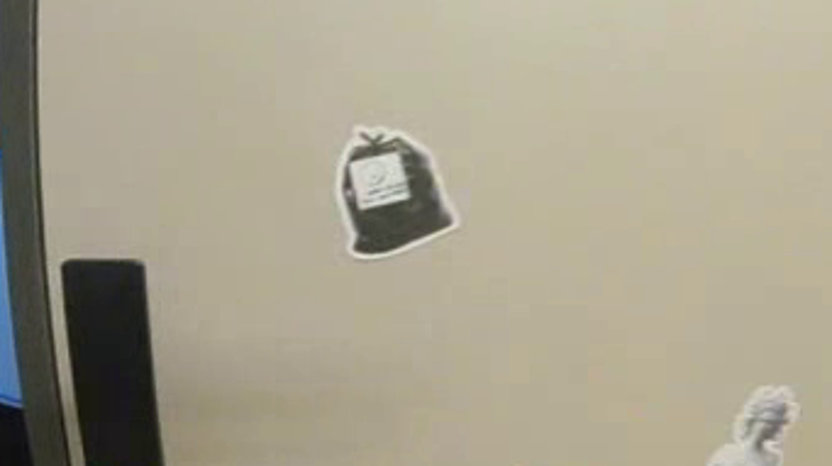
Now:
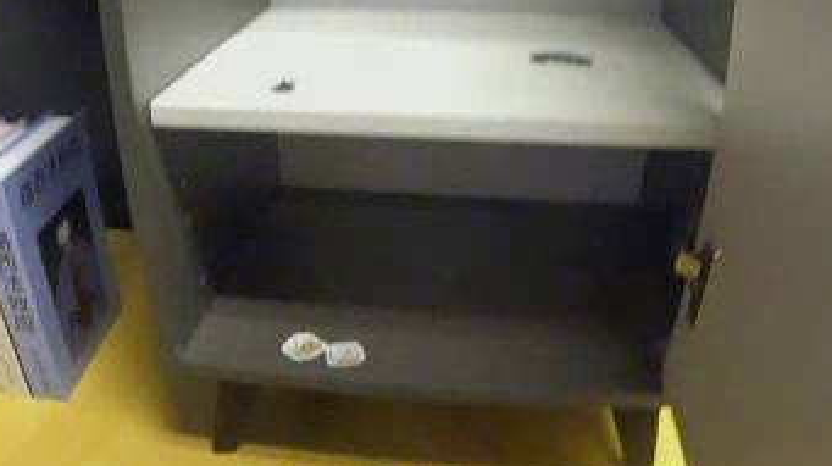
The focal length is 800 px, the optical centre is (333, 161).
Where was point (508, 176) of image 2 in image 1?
out of view
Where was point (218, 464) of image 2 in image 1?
out of view
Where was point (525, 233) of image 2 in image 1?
out of view
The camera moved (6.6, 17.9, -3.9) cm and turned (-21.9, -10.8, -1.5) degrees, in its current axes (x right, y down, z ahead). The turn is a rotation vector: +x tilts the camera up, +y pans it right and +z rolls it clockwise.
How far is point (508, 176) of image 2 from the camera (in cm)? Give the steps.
In image 1: out of view, so can't triangulate
Estimated depth ~ 71.8 cm
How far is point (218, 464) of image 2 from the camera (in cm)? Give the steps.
In image 1: out of view, so can't triangulate
Estimated depth ~ 56.9 cm
